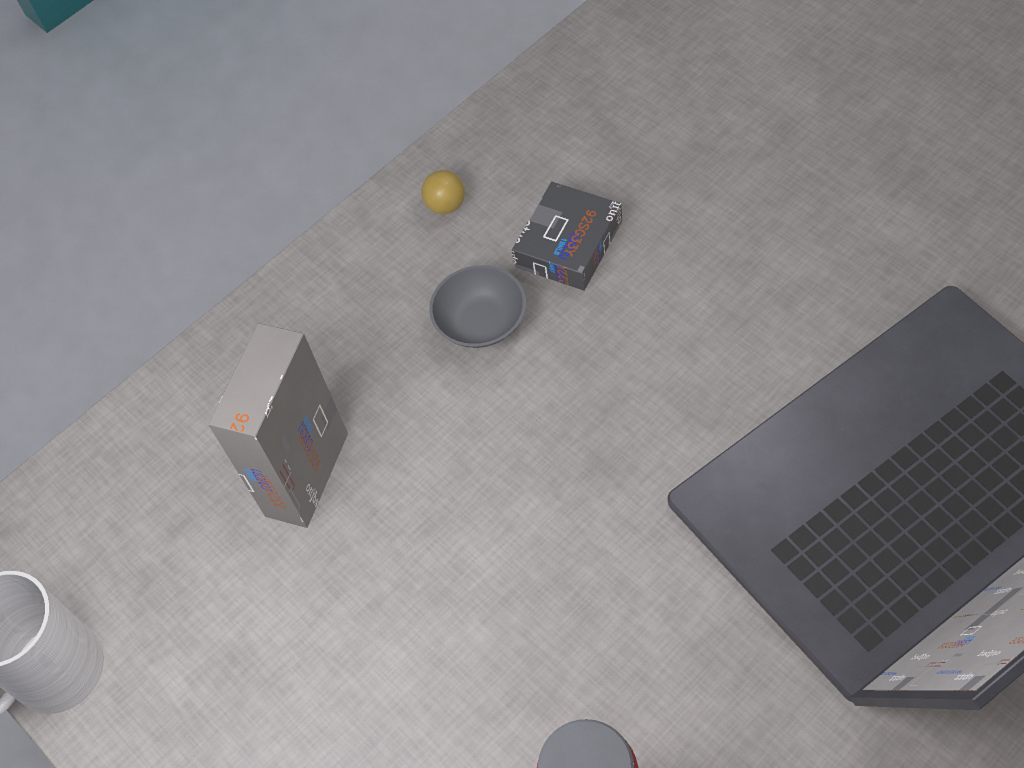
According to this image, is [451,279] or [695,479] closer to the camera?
[695,479]

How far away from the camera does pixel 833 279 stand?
1.247 m

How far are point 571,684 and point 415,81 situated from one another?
4.972 feet

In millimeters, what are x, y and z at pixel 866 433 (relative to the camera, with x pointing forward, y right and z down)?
(1150, 300, 42)

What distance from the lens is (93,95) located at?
243.6 centimetres

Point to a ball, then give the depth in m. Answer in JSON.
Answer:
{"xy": [443, 192], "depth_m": 1.300}

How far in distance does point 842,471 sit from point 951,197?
1.047 feet

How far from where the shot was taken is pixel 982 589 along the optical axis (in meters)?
1.067

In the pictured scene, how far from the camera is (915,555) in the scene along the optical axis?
1.089 m

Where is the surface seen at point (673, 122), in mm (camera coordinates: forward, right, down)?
(1363, 162, -262)

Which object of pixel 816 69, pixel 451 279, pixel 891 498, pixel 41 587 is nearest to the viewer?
pixel 41 587

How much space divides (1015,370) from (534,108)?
540mm

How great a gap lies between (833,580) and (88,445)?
670 millimetres

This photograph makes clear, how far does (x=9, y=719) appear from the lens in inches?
72.75

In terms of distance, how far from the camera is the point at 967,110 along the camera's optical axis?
4.365 ft

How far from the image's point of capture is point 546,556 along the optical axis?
1.137 meters

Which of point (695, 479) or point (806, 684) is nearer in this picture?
point (806, 684)

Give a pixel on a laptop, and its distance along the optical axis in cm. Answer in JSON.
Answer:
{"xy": [888, 513], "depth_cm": 111.1}

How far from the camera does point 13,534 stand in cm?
120.3
